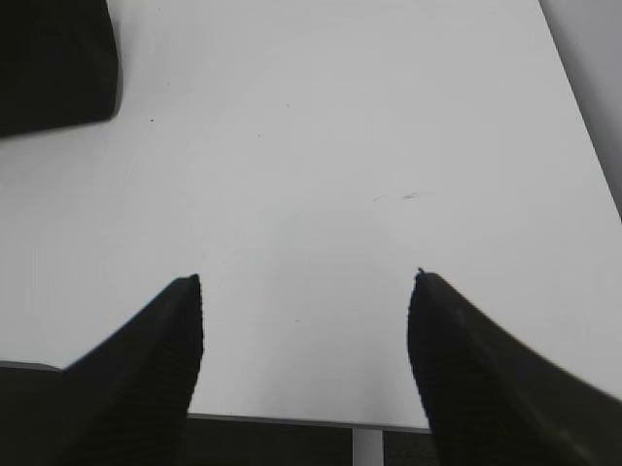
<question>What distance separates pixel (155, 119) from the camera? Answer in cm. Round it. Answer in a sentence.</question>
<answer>The distance from the camera to pixel (155, 119) is 42 cm.</answer>
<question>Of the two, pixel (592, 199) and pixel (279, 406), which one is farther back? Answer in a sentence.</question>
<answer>Given pixel (592, 199) and pixel (279, 406), the farther one from the lens is pixel (592, 199).</answer>
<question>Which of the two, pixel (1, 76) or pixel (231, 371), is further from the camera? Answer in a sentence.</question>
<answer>In terms of distance to the camera, between pixel (1, 76) and pixel (231, 371) the larger belongs to pixel (1, 76).</answer>
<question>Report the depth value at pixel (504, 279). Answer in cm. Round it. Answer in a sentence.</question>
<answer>The camera is separated from pixel (504, 279) by 35 cm.</answer>
